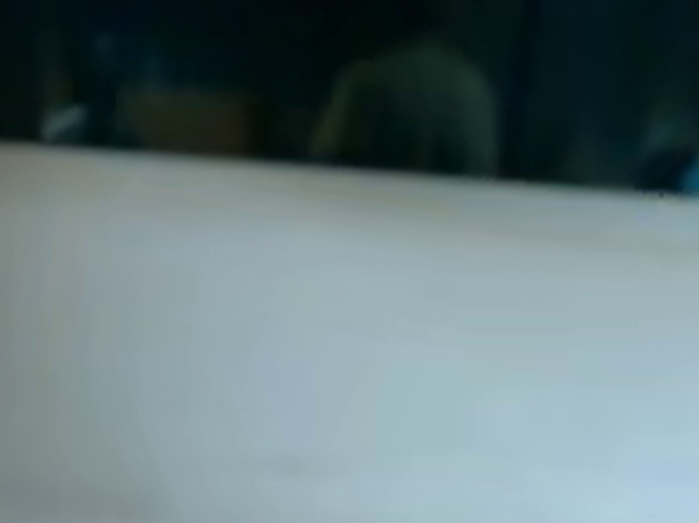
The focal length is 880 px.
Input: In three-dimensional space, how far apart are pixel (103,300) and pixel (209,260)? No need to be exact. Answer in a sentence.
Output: Between pixel (103,300) and pixel (209,260), the distance is 85 mm.
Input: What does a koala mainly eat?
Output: Eucalyptus leaves
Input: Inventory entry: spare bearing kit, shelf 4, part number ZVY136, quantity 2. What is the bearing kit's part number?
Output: ZVY136
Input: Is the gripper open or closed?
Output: Can't tell, no gripper visible
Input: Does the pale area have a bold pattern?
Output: No, it looks plain and smooth, with only faint blurry shading.
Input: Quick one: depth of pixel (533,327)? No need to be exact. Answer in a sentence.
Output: From the look of it, pixel (533,327) is 633 mm from the camera.
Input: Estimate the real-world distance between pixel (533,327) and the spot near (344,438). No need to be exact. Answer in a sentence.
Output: Going straight from pixel (533,327) to the spot near (344,438) covers 158 mm.
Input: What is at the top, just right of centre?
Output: It is a blurry, dark olive shape with a rounded top, too unclear to identify.
